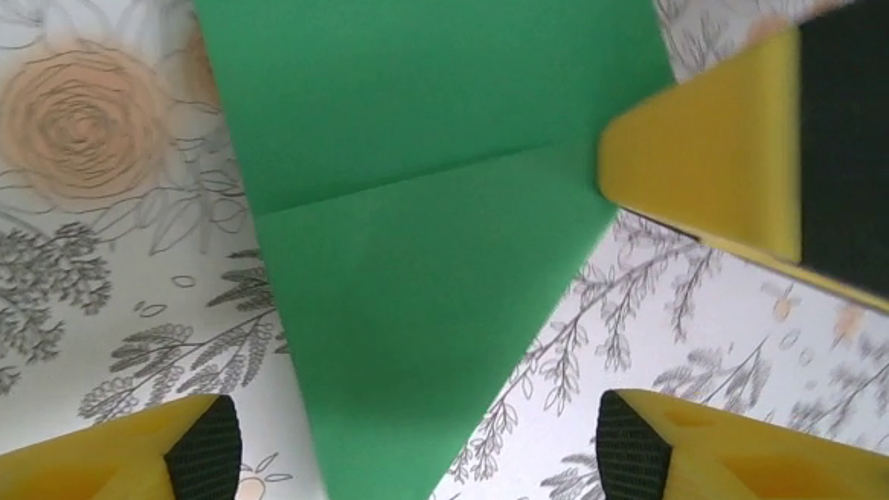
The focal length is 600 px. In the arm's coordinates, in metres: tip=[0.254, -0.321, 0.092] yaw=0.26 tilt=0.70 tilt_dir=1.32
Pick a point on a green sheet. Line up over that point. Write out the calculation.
Green sheet: pixel (426, 16)
Spot straight below the gripper: (346, 381)
Error right in the image ≈ 0.013 m
Error up in the image ≈ 0.079 m
Image right, in the arm's axes = (cos(yaw), sin(yaw)) = (cos(0.26), sin(0.26)) = (0.966, 0.257)
Image up, in the arm's axes = (-sin(yaw), cos(yaw)) = (-0.257, 0.966)
Move = error right · image right + error up · image up = 0.013 · (0.966, 0.257) + 0.079 · (-0.257, 0.966) = (-0.008, 0.080) m
New position = tip + move = (0.254, -0.321) + (-0.008, 0.080) = (0.246, -0.241) m
Length of the move = √((-0.008)² + 0.080²) = 0.080 m
Lined up before the move (within 0.02 m)? 0.080 ≥ 0.02, so no
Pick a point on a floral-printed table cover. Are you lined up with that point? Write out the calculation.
Floral-printed table cover: pixel (90, 287)
Spot straight below the gripper: (346, 381)
Error right in the image ≈ -0.056 m
Error up in the image ≈ 0.022 m
Image right, in the arm's axes = (cos(yaw), sin(yaw)) = (cos(0.26), sin(0.26)) = (0.966, 0.257)
Image up, in the arm's axes = (-sin(yaw), cos(yaw)) = (-0.257, 0.966)
Move = error right · image right + error up · image up = -0.056 · (0.966, 0.257) + 0.022 · (-0.257, 0.966) = (-0.060, 0.007) m
New position = tip + move = (0.254, -0.321) + (-0.060, 0.007) = (0.194, -0.314) m
Length of the move = √((-0.060)² + 0.007²) = 0.060 m
Lined up (within 0.02 m)? 0.060 ≥ 0.02, so no
